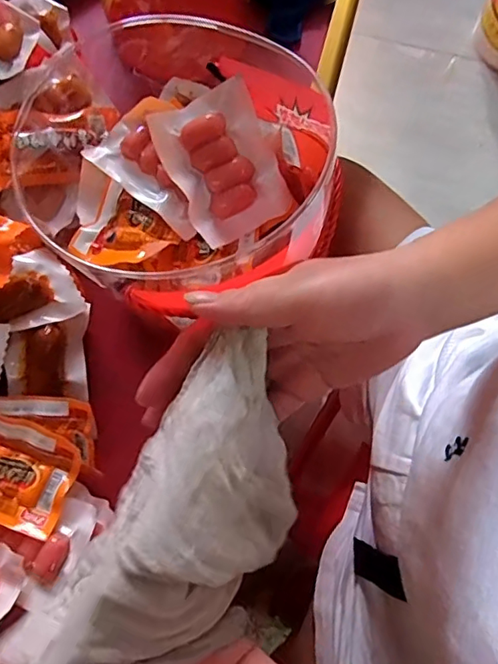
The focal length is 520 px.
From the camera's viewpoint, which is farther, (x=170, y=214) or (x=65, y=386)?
(x=65, y=386)

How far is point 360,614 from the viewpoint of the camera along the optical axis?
1.679ft

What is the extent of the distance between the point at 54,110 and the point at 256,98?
197mm

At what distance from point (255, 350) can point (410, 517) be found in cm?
18.7

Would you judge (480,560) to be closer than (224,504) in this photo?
No

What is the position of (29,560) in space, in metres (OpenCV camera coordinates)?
(-0.140, 0.145, 0.338)

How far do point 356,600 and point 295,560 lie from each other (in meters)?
0.404

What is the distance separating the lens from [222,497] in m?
0.245

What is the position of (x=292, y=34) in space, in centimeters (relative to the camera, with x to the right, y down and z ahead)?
(4.1, -28.1, 47.1)

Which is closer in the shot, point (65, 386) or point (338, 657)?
point (65, 386)

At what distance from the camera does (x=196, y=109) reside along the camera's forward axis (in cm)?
31.4

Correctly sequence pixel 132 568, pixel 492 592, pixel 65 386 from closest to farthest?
pixel 132 568 < pixel 492 592 < pixel 65 386

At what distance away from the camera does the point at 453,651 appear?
28.5cm

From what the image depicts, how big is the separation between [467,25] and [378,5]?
0.237 meters

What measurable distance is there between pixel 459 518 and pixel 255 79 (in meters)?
0.282

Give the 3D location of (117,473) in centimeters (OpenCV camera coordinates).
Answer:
(-9.8, 10.4, 39.0)

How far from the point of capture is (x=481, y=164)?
4.025ft

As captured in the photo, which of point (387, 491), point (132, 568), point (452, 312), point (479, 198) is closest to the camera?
point (132, 568)

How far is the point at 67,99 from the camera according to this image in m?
0.412

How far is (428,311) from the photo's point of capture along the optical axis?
284 mm

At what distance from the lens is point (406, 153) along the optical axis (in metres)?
1.258

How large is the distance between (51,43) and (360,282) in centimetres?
35.8

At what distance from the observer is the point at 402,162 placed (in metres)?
1.262
